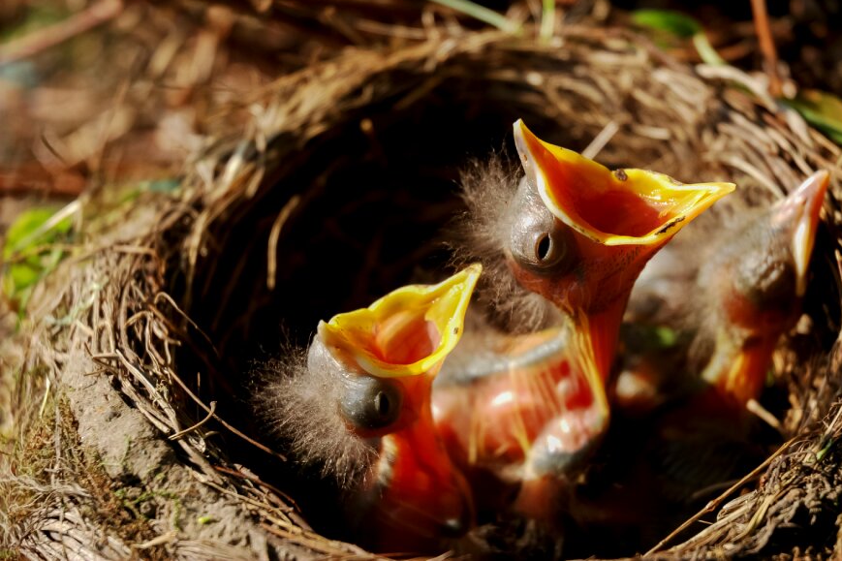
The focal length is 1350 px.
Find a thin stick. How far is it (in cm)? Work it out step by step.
Location: (715, 501)
Edges: (643, 555), (787, 447)
Size in the image = sqrt((787 - 643)^2 + (555 - 447)^2) = 180 px
Actual size ≈ 2.3 cm
Depth = focal length * actual size / size in the image = 1350 * 2.3 / 180 = 17.2 cm
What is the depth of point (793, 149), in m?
0.203
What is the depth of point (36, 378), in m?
0.189
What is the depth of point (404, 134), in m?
0.235
